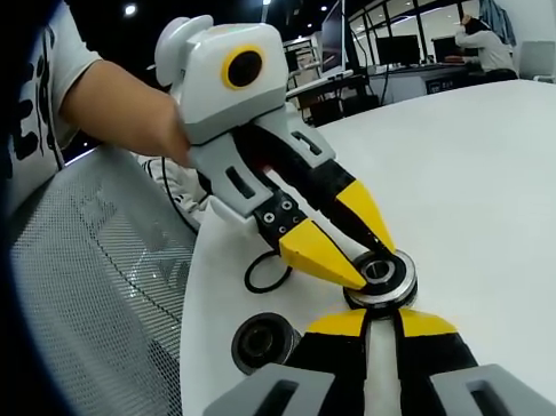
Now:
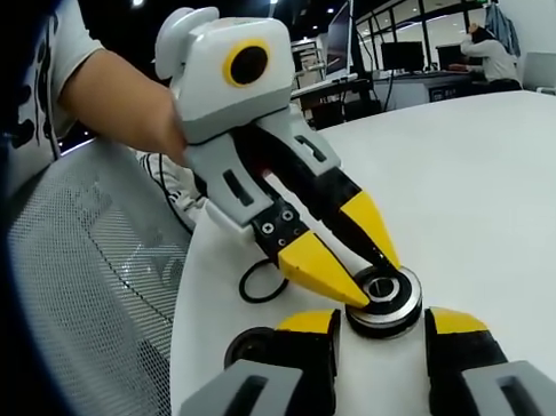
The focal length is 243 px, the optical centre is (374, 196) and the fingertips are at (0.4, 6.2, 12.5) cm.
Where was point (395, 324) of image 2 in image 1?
[390, 303]
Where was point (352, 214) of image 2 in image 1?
[348, 202]
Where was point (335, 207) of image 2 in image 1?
[331, 196]
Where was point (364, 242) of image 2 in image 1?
[360, 228]
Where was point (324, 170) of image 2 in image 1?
[320, 163]
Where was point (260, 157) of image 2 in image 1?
[259, 153]
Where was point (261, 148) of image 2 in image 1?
[260, 145]
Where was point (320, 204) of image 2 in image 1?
[317, 194]
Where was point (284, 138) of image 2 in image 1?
[281, 135]
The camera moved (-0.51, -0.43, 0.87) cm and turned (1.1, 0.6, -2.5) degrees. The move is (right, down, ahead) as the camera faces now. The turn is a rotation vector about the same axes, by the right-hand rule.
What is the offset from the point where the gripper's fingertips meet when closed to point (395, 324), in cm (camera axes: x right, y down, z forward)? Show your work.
Match in image 1: (390, 303)
Lens distortion: too large to triangulate
Depth ≈ 10.9 cm
Right of the camera ≈ 1.1 cm
Down from the camera ≈ 6.4 cm
From the fingertips = (right, down, depth) − fingertips = (1.1, 6.4, 10.9) − (0.4, 6.2, 12.5) = (0.7, 0.2, -1.6) cm
Would closing now pinch that exact spot? yes
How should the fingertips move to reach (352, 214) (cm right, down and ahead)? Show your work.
Match in image 1: (348, 202)
Lens distortion: small
With the camera's turn undone = (348, 202) rotated by (-1.1, -0.6, 2.5) degrees = (345, 205)
Shift in y = 205 − 214 = -9 px, too small to triangulate
Depth ≈ 13.1 cm
Right of the camera = (x − centre x) × depth ÷ focal length = (352 − 374) × 13.1 ÷ 243 = -1.2 cm
Down from the camera = (y − centre y) × depth ÷ focal length = (214 − 196) × 13.1 ÷ 243 = 1.0 cm
From the fingertips = (right, down, depth) − fingertips = (-1.2, 1.0, 13.1) − (0.4, 6.2, 12.5) = (-1.6, -5.2, 0.6) cm
Would closing now pinch that exact spot? no
